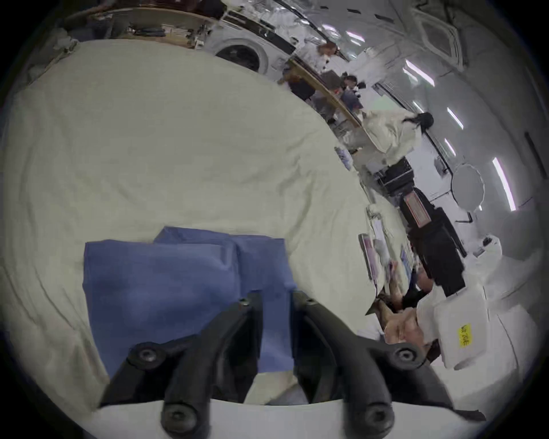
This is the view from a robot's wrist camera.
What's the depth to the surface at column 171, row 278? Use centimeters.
about 12.5 cm
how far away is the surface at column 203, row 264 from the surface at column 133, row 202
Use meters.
about 0.108 m
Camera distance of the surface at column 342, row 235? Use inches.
about 15.8 in
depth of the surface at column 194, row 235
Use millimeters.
about 171 mm
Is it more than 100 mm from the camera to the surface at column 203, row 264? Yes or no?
yes
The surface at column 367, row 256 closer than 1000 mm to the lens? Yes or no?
yes
